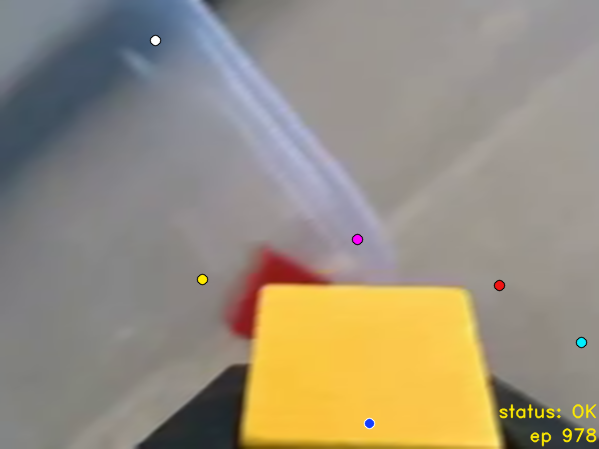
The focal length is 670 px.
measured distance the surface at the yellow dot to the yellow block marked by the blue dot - 18 cm
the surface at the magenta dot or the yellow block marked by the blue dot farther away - The surface at the magenta dot
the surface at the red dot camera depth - 23 cm
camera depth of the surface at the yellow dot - 25 cm
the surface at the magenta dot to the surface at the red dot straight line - 5 cm
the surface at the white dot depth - 25 cm
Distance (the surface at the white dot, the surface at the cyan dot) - 19 cm
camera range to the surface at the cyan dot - 22 cm
